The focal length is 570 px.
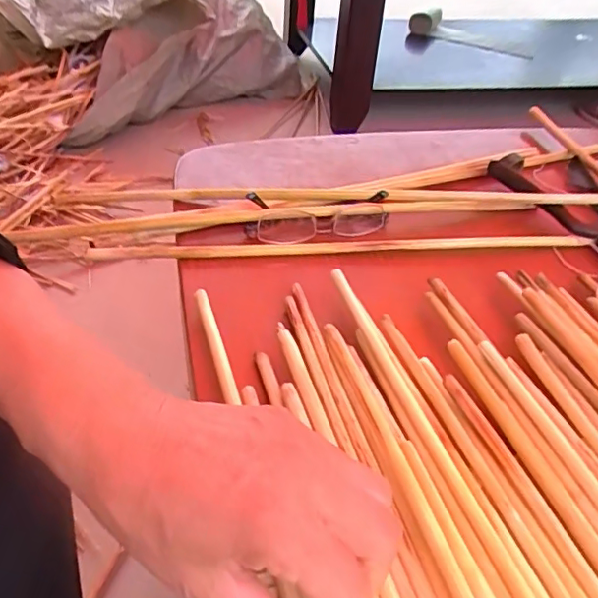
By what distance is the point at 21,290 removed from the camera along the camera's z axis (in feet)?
0.855

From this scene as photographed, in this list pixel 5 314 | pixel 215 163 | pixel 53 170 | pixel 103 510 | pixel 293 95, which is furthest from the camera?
pixel 293 95

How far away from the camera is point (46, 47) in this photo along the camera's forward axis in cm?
135.7

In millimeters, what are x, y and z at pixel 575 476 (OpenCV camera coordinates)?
(155, 99, 320)

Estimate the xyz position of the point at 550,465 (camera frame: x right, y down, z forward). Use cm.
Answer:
(14.3, 9.5, 32.5)

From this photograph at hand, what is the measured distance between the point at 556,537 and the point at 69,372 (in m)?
0.250

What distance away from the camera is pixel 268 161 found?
583 mm

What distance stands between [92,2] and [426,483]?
4.759 ft

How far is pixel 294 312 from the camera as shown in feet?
1.334

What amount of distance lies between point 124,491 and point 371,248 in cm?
33.0

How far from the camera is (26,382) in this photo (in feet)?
0.761

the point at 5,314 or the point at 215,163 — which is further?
the point at 215,163

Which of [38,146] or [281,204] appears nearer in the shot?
[281,204]

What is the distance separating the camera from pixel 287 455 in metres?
0.220

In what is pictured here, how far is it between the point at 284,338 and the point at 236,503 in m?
0.175

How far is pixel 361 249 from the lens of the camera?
19.44 inches

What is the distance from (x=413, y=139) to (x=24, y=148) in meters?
0.856

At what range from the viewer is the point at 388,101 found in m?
1.578

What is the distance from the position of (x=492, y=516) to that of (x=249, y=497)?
15.3 centimetres

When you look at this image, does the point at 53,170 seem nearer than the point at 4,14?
Yes

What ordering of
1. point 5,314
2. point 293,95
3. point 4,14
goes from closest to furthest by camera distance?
point 5,314 < point 4,14 < point 293,95

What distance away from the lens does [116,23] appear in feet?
4.294

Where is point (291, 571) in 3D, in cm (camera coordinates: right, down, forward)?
(-0.3, 9.8, 20.5)
